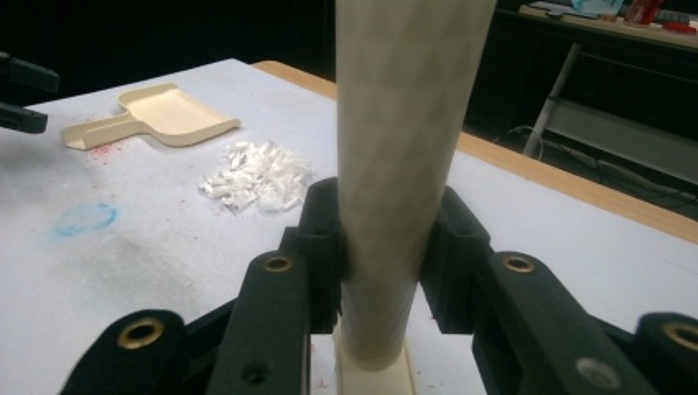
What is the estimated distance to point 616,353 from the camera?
50mm

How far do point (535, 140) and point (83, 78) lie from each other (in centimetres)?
171.9

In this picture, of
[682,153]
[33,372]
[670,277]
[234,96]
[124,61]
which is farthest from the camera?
[682,153]

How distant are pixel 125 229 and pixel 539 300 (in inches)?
14.18

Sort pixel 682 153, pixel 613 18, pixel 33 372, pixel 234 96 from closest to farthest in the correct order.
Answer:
pixel 33 372 → pixel 234 96 → pixel 613 18 → pixel 682 153

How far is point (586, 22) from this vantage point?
987 mm

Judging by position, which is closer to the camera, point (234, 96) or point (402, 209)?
point (402, 209)

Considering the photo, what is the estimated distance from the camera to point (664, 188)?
1.634 meters

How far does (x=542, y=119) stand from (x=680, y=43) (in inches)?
26.82

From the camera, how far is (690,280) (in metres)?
0.334

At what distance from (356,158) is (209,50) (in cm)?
154.9

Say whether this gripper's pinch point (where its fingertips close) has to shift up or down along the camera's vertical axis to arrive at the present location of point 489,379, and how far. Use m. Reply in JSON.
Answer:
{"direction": "down", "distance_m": 0.029}

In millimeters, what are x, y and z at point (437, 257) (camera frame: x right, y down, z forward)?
(21, 14, 84)

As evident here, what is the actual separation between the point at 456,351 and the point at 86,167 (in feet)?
1.402

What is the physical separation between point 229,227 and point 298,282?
296 mm

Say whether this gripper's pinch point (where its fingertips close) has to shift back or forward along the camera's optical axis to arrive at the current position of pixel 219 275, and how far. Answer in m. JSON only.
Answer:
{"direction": "forward", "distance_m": 0.186}

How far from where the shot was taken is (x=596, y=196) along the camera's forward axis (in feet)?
1.515

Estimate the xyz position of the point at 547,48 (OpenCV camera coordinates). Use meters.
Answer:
(0.840, -0.628, 1.500)

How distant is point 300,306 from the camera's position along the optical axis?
0.197ft

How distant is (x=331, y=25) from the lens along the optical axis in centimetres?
157.5

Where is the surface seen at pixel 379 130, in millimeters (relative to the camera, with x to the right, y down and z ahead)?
(6, -12, 65)

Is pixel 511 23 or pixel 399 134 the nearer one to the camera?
pixel 399 134

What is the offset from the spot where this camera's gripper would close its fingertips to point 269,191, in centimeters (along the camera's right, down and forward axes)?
(-9.5, -1.2, 27.8)

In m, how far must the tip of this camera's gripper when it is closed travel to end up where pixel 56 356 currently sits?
0.256

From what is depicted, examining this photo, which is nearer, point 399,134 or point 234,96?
point 399,134

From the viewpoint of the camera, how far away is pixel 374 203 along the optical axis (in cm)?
7.5

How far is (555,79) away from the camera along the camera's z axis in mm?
1521
